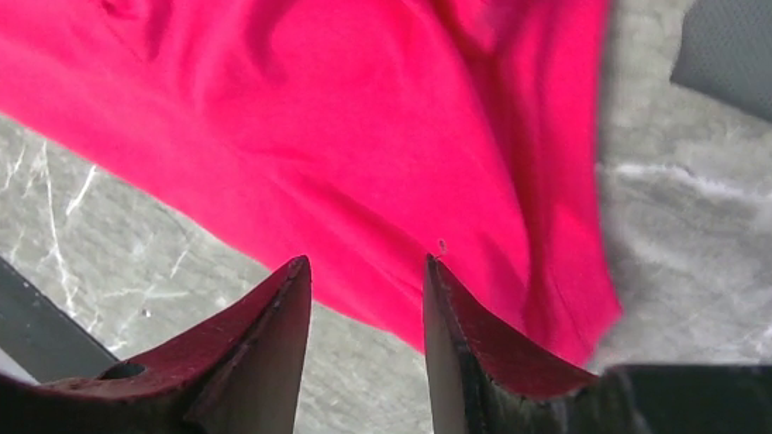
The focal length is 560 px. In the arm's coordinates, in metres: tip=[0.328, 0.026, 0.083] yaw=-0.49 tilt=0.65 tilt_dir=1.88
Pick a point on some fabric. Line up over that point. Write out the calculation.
Fabric: at (754, 28)
Where the gripper would land: (457, 188)
Gap right in the image ~ 0.078 m
Gap up in the image ~ 0.061 m
Image right, in the arm's axes = (cos(yaw), sin(yaw)) = (cos(-0.49), sin(-0.49)) = (0.882, -0.471)
Image up, in the arm's axes = (-sin(yaw), cos(yaw)) = (0.471, 0.882)
Move = gap right * image right + gap up * image up = 0.078 * (0.882, -0.471) + 0.061 * (0.471, 0.882) = (0.098, 0.017) m
Goal = tip + move = (0.328, 0.026) + (0.098, 0.017) = (0.426, 0.043) m
Length of the move = sqrt(0.098**2 + 0.017**2) = 0.099 m
Lined up before the move (within 0.02 m)? 0.099 >= 0.02, so no
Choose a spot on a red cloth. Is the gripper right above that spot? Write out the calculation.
Red cloth: at (337, 61)
Where the gripper would land: (457, 188)
Gap right in the image ~ -0.051 m
Gap up in the image ~ 0.040 m
Image right, in the arm's axes = (cos(yaw), sin(yaw)) = (cos(-0.49), sin(-0.49)) = (0.882, -0.471)
Image up, in the arm's axes = (-sin(yaw), cos(yaw)) = (0.471, 0.882)
Move = gap right * image right + gap up * image up = -0.051 * (0.882, -0.471) + 0.040 * (0.471, 0.882) = (-0.026, 0.059) m
Goal = tip + move = (0.328, 0.026) + (-0.026, 0.059) = (0.302, 0.085) m
Length of the move = sqrt((-0.026)**2 + 0.059**2) = 0.064 m
Lined up (within 0.02 m)? 0.064 >= 0.02, so no
